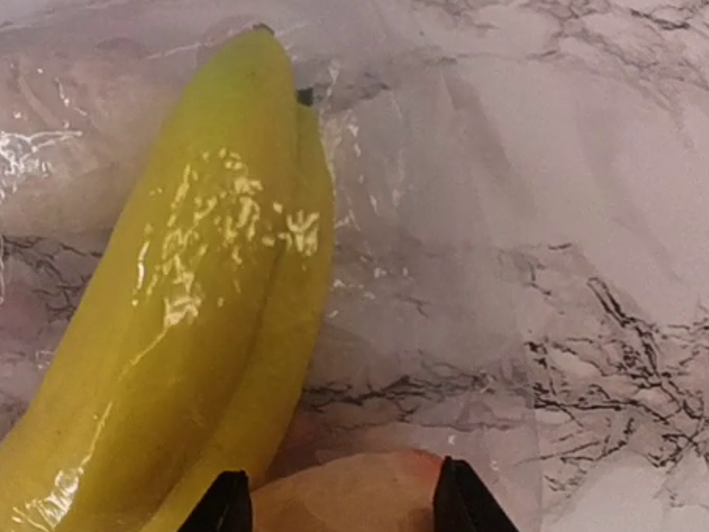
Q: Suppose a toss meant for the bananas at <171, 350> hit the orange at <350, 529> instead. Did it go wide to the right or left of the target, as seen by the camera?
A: right
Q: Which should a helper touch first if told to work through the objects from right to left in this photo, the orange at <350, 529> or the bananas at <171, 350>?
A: the orange
